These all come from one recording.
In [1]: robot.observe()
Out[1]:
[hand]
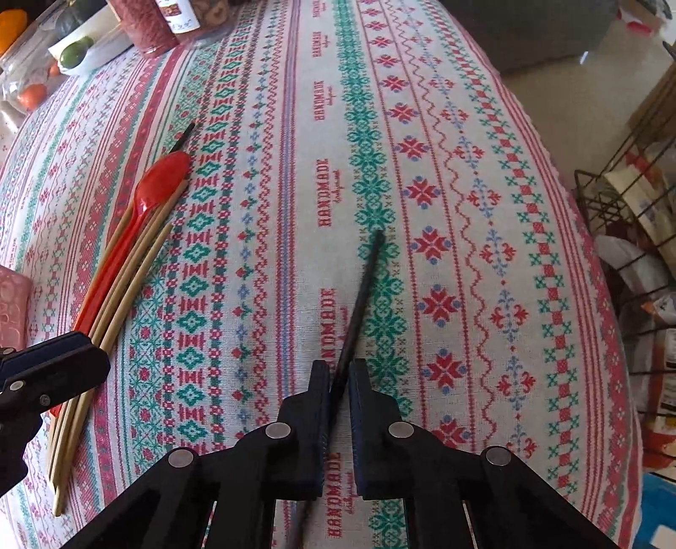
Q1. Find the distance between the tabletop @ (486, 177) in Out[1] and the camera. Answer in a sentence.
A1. The depth of the tabletop @ (486, 177) in Out[1] is 145 mm.

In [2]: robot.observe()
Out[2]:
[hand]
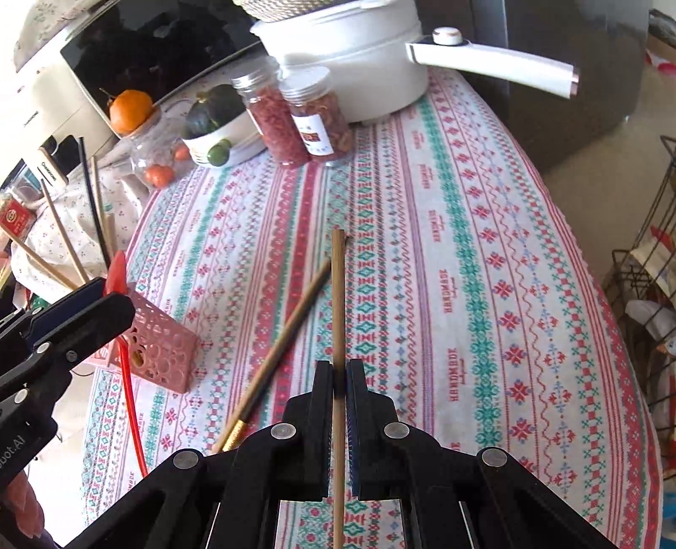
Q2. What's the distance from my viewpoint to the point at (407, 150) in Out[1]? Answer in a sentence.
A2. The distance from the camera to the point at (407, 150) in Out[1] is 155 mm.

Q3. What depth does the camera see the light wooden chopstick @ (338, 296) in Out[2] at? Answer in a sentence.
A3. The distance between the lens and the light wooden chopstick @ (338, 296) in Out[2] is 136 mm.

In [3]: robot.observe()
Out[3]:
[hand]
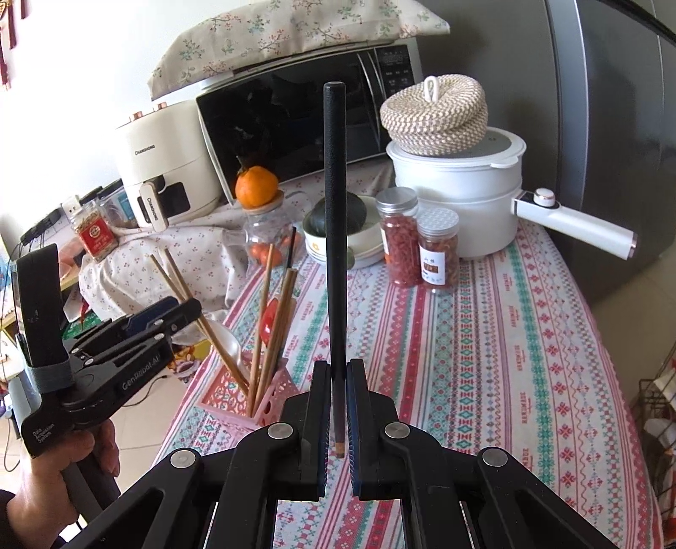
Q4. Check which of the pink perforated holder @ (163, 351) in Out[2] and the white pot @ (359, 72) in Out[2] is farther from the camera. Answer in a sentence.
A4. Comparing how far the pink perforated holder @ (163, 351) in Out[2] and the white pot @ (359, 72) in Out[2] are from the camera, the farther is the white pot.

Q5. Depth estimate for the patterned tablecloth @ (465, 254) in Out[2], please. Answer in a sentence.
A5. The distance from the camera to the patterned tablecloth @ (465, 254) in Out[2] is 262 mm.

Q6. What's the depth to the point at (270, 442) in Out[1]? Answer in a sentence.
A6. The range from the camera to the point at (270, 442) in Out[1] is 73 mm.

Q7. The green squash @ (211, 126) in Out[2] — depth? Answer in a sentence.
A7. The depth at the green squash @ (211, 126) in Out[2] is 392 mm.

